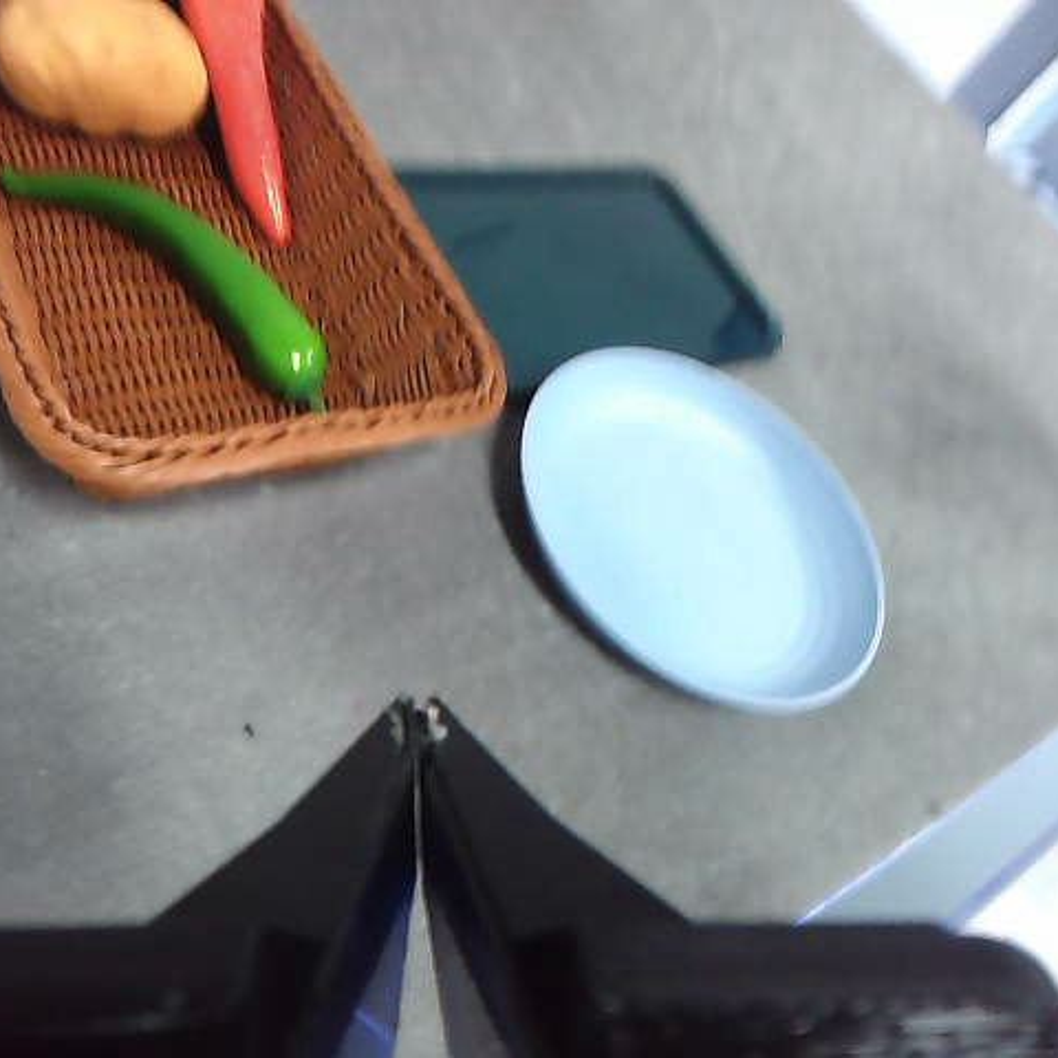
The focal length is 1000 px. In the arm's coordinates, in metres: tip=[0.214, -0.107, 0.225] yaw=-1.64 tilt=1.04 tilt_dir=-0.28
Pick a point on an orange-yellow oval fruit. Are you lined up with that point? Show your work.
Orange-yellow oval fruit: pixel (102, 62)
Going straight down, the gripper lands at: (170, 1039)
Gap right in the image ≈ -0.093 m
Gap up in the image ≈ 0.359 m
Image right, in the arm's axes = (cos(yaw), sin(yaw)) = (cos(-1.64), sin(-1.64)) = (-0.069, -0.998)
Image up, in the arm's axes = (-sin(yaw), cos(yaw)) = (0.998, -0.069)
Move = gap right × image right + gap up × image up = -0.093 × (-0.069, -0.998) + 0.359 × (0.998, -0.069) = (0.365, 0.068) m
Goal = tip + move = (0.214, -0.107) + (0.365, 0.068) = (0.579, -0.039) m
Distance to move = √(0.365² + 0.068²) = 0.371 m
Lined up (within 0.02 m)? 0.371 ≥ 0.02, so no
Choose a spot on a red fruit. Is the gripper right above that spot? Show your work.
Red fruit: pixel (241, 100)
Going straight down, the gripper lands at: (170, 1039)
Gap right in the image ≈ -0.034 m, ignoring height (the point only appears right of the landing spot because of the viewpoint)
Gap up in the image ≈ 0.383 m
Image right, in the arm's axes = (cos(yaw), sin(yaw)) = (cos(-1.64), sin(-1.64)) = (-0.069, -0.998)
Image up, in the arm's axes = (-sin(yaw), cos(yaw)) = (0.998, -0.069)
Move = gap right × image right + gap up × image up = -0.034 × (-0.069, -0.998) + 0.383 × (0.998, -0.069) = (0.385, 0.008) m
Goal = tip + move = (0.214, -0.107) + (0.385, 0.008) = (0.599, -0.099) m
Distance to move = √(0.385² + 0.008²) = 0.385 m
Lined up (within 0.02 m)? 0.385 ≥ 0.02, so no
